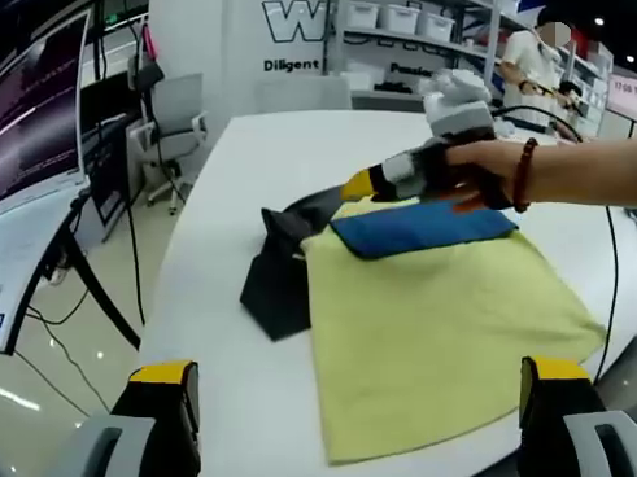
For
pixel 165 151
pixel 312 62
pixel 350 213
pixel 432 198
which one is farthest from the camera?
pixel 312 62

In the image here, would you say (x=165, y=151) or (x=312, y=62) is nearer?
(x=165, y=151)

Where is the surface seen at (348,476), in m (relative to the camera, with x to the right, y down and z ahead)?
(0.015, 0.179, 0.148)

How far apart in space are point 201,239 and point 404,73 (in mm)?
2947

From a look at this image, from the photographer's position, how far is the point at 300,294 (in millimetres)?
278

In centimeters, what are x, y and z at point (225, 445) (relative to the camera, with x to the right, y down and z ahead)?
(-8.3, 16.6, 16.8)

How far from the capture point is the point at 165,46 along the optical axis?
1.665m

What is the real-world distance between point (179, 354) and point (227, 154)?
54.1cm

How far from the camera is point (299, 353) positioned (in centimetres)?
24.2

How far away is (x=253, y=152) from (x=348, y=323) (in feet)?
1.767

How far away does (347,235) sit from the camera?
36.2 cm

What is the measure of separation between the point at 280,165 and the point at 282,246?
1.011ft

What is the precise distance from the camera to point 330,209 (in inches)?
15.88

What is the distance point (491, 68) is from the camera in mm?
1882

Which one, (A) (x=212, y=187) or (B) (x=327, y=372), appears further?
(A) (x=212, y=187)

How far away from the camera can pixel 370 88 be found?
203.6 cm

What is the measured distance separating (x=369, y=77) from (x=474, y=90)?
2130 millimetres

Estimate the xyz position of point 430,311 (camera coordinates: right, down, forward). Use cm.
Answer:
(11.6, 7.8, 26.5)

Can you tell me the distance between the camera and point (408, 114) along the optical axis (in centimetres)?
107.0

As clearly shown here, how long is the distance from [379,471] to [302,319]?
160 mm

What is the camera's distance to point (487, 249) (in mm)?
342

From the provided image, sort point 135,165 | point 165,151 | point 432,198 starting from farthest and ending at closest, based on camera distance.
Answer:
1. point 135,165
2. point 165,151
3. point 432,198

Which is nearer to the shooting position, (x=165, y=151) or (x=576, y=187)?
(x=576, y=187)
